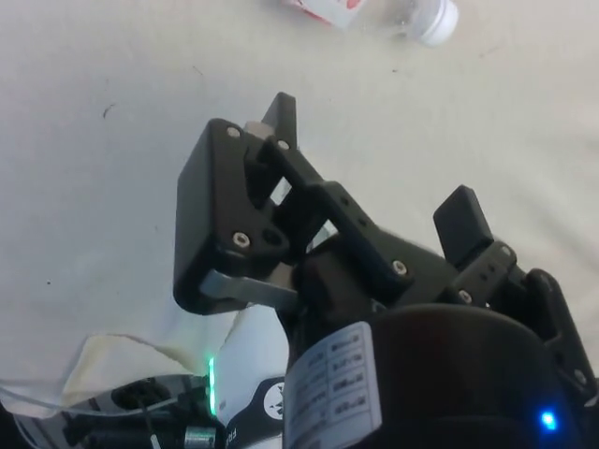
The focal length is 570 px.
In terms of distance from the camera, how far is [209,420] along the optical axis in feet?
2.370

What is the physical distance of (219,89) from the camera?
1.463 feet

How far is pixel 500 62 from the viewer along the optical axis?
457 mm

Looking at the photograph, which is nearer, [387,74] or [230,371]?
[387,74]

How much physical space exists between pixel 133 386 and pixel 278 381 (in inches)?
9.92

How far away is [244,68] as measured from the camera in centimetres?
43.7

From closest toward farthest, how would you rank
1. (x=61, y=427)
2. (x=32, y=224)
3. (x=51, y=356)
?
(x=32, y=224)
(x=51, y=356)
(x=61, y=427)

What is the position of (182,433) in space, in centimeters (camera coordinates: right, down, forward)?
(-15.1, 25.2, 72.5)

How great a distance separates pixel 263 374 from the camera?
54.7 centimetres

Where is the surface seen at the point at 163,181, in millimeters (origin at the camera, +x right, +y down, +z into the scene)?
(-121, -46, 500)

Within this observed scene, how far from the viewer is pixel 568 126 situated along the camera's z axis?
1.660ft

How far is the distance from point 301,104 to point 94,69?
15.9 cm

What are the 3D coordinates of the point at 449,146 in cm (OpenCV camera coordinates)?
(13.2, -7.9, 50.7)

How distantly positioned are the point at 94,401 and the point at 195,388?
13.1 cm

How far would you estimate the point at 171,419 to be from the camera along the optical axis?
723mm

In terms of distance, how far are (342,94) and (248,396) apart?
290 mm

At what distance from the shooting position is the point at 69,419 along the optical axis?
29.64 inches

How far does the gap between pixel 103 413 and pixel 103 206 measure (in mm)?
324

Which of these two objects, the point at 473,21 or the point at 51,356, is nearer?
the point at 473,21

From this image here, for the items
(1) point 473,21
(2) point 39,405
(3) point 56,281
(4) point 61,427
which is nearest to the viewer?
(1) point 473,21

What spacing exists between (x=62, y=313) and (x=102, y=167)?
20.0 centimetres

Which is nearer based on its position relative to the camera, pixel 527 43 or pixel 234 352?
pixel 527 43

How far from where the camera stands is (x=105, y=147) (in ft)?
1.546
